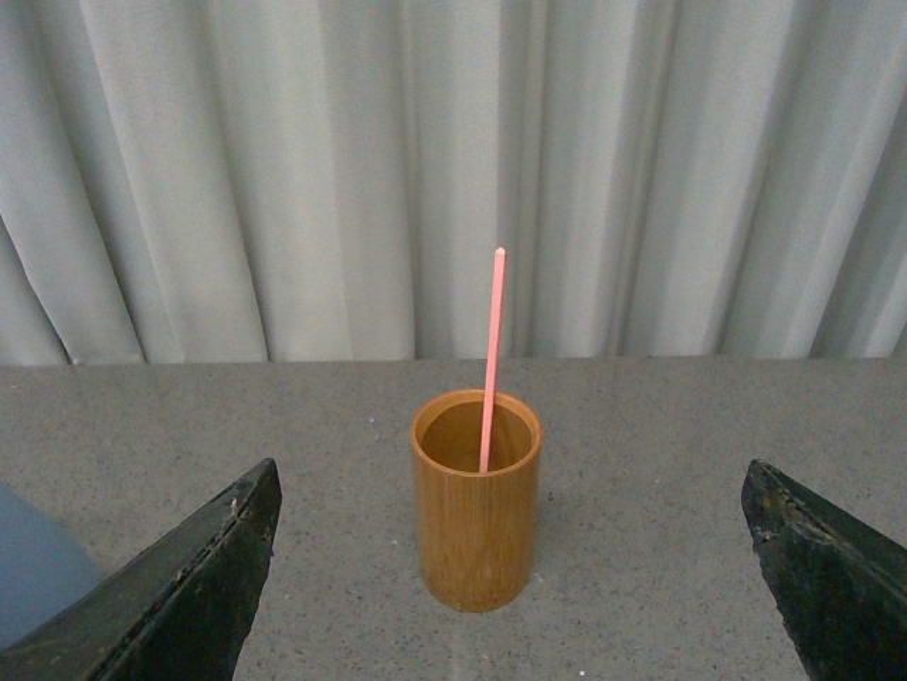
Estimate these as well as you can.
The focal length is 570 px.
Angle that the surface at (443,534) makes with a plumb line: 2°
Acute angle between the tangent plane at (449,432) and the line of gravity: 5°
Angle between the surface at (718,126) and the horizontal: 88°
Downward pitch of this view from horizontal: 30°
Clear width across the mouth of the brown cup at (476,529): 70 millimetres
